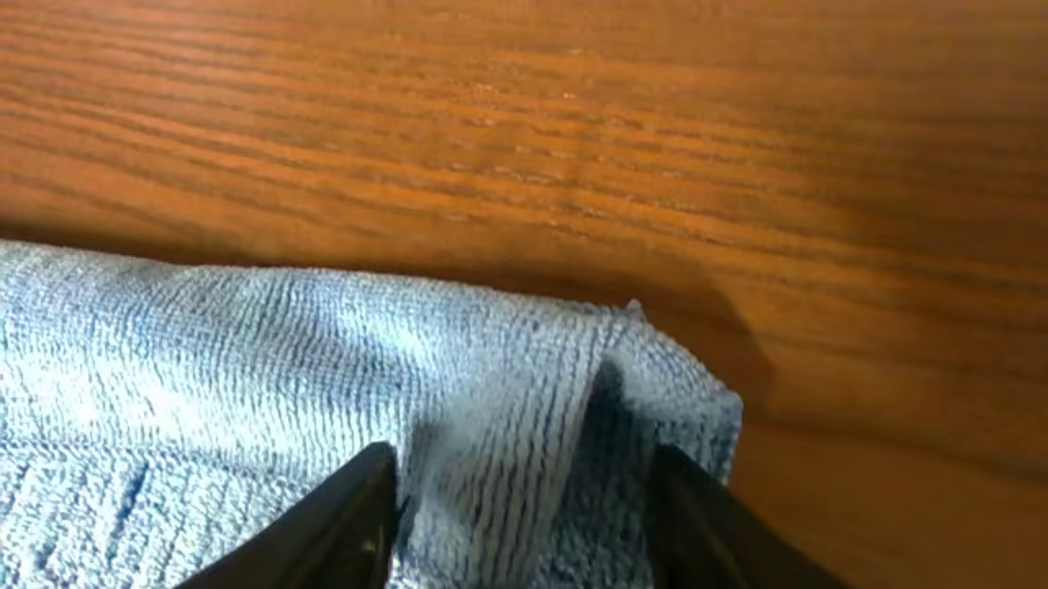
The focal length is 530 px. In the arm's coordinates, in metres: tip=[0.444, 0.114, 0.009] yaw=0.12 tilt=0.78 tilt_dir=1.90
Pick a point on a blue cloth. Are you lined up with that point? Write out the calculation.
Blue cloth: pixel (202, 382)
Going straight down, the gripper lands at: (518, 487)
Gap right in the picture ~ -0.065 m
Gap up in the picture ~ 0.019 m
Picture right, in the arm's axes = (cos(yaw), sin(yaw)) = (cos(0.12), sin(0.12)) = (0.993, 0.120)
Picture up, in the arm's axes = (-sin(yaw), cos(yaw)) = (-0.120, 0.993)
Move = gap right * picture right + gap up * picture up = -0.065 * (0.993, 0.120) + 0.019 * (-0.120, 0.993) = (-0.067, 0.011) m
Target = tip + move = (0.444, 0.114) + (-0.067, 0.011) = (0.377, 0.125) m
Length of the move = sqrt((-0.067)**2 + 0.011**2) = 0.068 m
Lined up (within 0.02 m)? 0.068 >= 0.02, so no
